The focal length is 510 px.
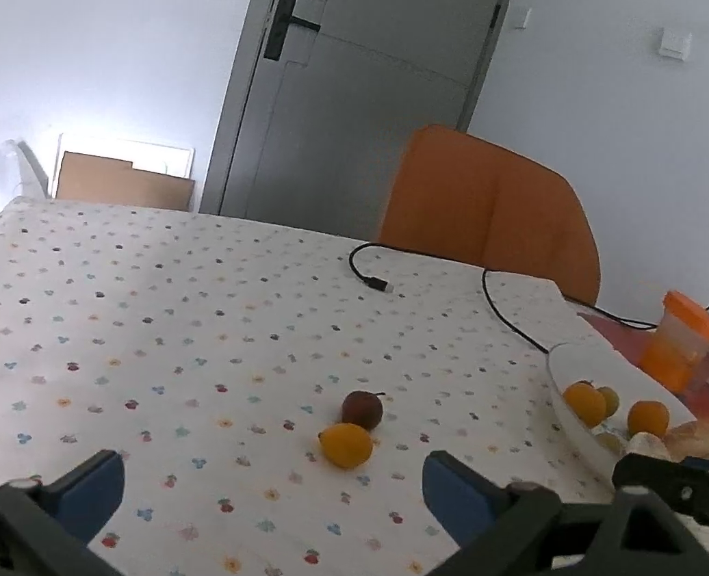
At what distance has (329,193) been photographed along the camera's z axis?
1.843 meters

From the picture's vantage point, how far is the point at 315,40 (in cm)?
156.4

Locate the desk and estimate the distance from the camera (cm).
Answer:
(145,317), 32.8 cm

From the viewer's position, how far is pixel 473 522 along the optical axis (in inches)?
4.17

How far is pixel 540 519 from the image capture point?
81mm

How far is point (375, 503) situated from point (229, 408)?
98 mm

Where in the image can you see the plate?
(566, 358)

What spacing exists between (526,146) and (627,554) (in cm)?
167.5

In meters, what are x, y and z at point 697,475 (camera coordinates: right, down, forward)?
(0.143, 0.070, 0.162)

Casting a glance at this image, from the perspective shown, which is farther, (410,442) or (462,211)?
(462,211)

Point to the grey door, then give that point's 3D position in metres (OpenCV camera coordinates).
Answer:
(350, 50), at (0.010, -0.813, 1.617)

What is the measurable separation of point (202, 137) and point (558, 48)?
1224 mm

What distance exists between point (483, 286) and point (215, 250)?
31.4 cm

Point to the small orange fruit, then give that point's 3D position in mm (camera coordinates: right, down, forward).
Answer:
(347,444), at (-3, 83, 265)

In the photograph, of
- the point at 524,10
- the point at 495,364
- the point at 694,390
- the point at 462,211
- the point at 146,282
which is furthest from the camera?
the point at 524,10

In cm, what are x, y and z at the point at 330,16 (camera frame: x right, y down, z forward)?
(-4.9, -91.3, 153.9)

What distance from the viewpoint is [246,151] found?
167.4 cm

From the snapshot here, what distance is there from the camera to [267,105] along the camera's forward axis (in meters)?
1.623

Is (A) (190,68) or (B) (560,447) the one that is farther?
(A) (190,68)

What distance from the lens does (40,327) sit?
0.910 feet

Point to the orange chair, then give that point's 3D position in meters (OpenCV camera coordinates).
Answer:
(487, 208), at (0.241, -0.144, 0.888)

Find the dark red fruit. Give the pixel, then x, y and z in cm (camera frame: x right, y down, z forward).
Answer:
(362, 410), at (0.5, 7.2, 29.6)

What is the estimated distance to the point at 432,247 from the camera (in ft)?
2.668
